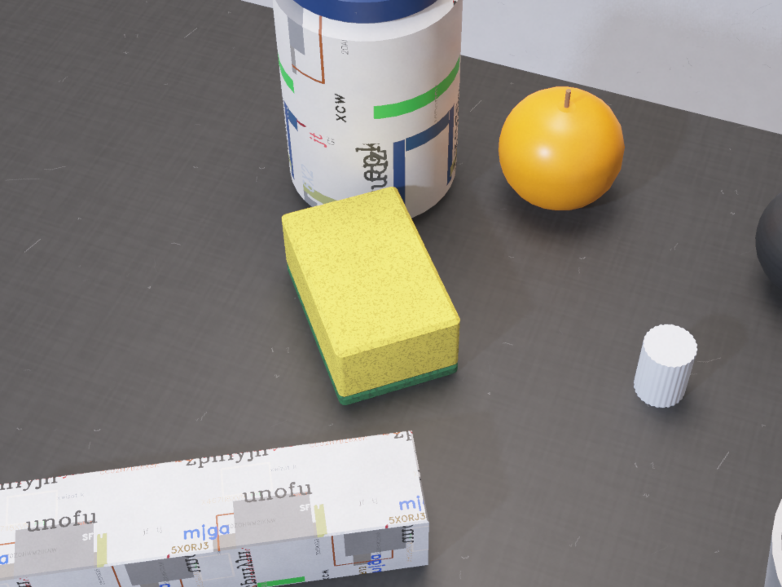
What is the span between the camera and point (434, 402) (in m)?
0.585

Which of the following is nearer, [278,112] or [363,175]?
[363,175]

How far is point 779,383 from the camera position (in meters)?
0.589

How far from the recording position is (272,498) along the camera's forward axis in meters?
0.512

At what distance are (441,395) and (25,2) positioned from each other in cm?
37.2

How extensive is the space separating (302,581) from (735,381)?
0.717 ft

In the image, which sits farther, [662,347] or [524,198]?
[524,198]

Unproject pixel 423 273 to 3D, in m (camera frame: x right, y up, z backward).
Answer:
(0.015, 0.009, -0.581)

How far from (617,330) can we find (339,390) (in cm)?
13.7

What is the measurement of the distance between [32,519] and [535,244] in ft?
0.909

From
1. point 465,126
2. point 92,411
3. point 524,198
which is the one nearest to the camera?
point 92,411

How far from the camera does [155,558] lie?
0.497 metres

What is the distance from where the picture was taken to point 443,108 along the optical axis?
1.992 ft

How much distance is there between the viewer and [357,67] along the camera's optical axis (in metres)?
0.564

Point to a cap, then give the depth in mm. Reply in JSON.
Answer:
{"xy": [665, 365], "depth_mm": 558}

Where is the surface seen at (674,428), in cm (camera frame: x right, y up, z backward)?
(12.6, -6.0, -57.5)

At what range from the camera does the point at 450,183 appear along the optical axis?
25.98 inches

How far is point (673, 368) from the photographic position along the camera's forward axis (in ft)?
1.831
